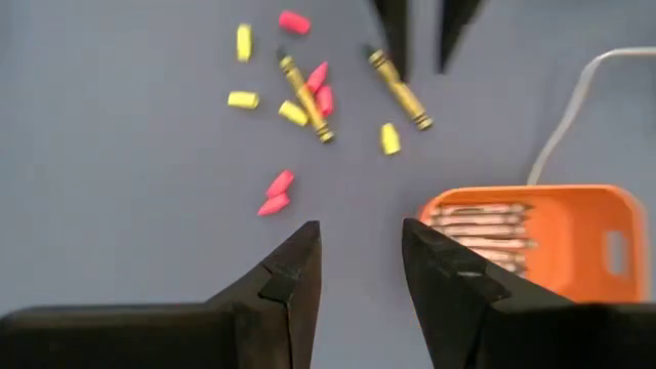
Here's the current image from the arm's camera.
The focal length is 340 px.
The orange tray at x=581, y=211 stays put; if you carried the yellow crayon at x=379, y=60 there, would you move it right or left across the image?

right

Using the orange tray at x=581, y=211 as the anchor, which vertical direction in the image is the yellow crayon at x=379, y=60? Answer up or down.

up

